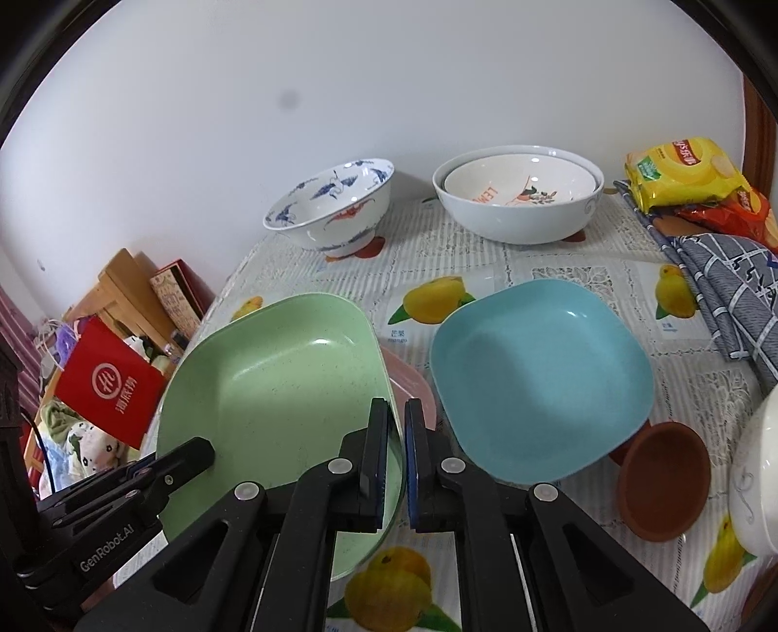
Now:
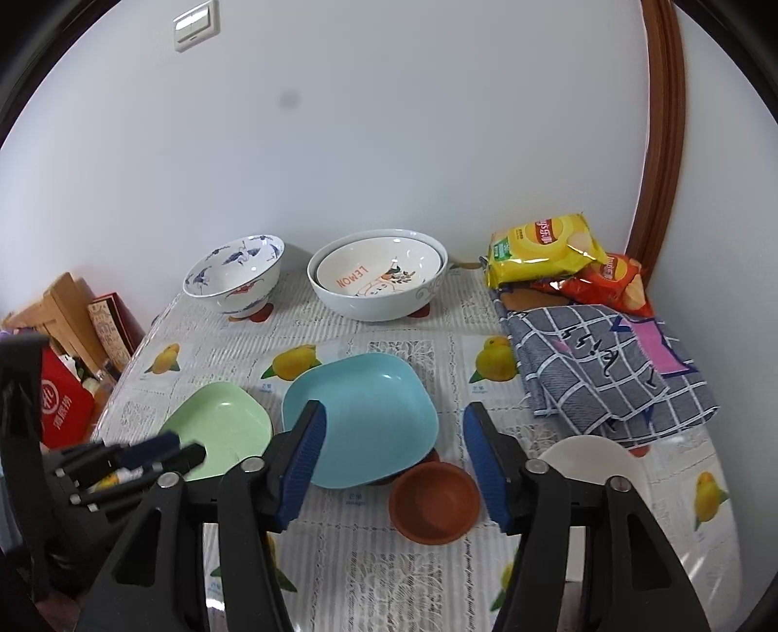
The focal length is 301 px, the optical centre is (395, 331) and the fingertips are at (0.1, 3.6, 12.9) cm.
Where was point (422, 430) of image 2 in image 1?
[633, 380]
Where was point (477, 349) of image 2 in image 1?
[654, 279]
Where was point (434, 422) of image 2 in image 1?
[648, 369]
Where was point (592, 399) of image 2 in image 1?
out of view
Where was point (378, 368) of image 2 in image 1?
[556, 302]
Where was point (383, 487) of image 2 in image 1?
[600, 463]
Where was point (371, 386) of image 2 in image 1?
[550, 326]
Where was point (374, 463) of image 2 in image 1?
[584, 430]
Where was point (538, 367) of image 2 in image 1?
[730, 298]
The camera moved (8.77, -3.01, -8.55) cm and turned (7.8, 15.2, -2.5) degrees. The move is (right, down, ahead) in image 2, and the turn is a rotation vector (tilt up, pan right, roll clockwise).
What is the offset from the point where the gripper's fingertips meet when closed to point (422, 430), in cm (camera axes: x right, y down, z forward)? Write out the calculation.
In image 1: (633, 380)
Lens distortion: too large to triangulate
Depth: about 26.8 cm
Right of the camera: about 2.5 cm
Down from the camera: about 9.1 cm
From the fingertips = (right, down, depth) - fingertips = (2.5, 9.1, 26.8) - (0.1, 3.6, 12.9) = (2.4, 5.5, 13.9) cm
Between the fingers? no
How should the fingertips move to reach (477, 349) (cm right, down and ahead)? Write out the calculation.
In image 1: (654, 279)
Lens distortion: too large to triangulate
Depth: about 35.0 cm
Right of the camera: about 9.9 cm
Down from the camera: about 2.2 cm
From the fingertips = (right, down, depth) - fingertips = (9.9, 2.2, 35.0) - (0.1, 3.6, 12.9) = (9.8, -1.4, 22.1) cm
Between the fingers? no
